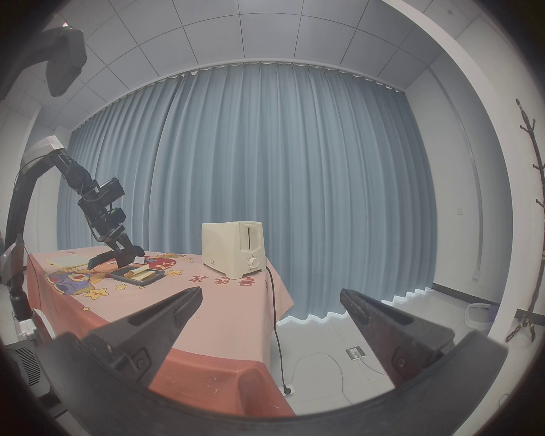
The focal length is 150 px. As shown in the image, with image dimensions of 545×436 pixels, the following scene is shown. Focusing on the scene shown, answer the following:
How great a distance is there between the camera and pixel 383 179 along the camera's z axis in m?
1.239

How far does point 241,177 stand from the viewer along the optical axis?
1225 mm

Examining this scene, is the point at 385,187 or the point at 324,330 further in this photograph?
the point at 385,187

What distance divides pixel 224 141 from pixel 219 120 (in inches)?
10.37

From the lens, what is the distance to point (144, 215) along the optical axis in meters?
1.151

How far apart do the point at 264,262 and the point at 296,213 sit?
2.714 ft

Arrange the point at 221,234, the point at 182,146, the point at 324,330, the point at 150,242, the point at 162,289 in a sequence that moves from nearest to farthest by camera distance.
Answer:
the point at 162,289, the point at 221,234, the point at 324,330, the point at 150,242, the point at 182,146

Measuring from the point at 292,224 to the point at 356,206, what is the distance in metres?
0.619

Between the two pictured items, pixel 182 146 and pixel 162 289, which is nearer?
pixel 162 289

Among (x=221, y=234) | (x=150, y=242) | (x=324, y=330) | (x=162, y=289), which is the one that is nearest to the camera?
(x=162, y=289)

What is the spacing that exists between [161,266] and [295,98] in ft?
5.823

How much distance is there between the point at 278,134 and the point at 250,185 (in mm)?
545

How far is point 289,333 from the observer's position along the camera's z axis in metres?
1.031

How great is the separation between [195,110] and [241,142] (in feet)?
2.318

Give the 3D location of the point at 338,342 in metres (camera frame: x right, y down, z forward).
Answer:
(0.512, 0.948, 0.860)

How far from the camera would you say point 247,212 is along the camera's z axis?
1.213 metres

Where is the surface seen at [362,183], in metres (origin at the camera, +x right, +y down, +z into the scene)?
(0.853, -0.326, 1.244)

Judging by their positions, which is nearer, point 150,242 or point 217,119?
point 150,242

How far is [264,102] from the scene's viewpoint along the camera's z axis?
1265 millimetres

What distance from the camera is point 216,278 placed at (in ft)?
1.266

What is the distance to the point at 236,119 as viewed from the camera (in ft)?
4.017

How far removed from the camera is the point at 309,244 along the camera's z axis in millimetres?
1226

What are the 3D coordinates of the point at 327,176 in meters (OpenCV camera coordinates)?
(0.496, -0.369, 1.236)
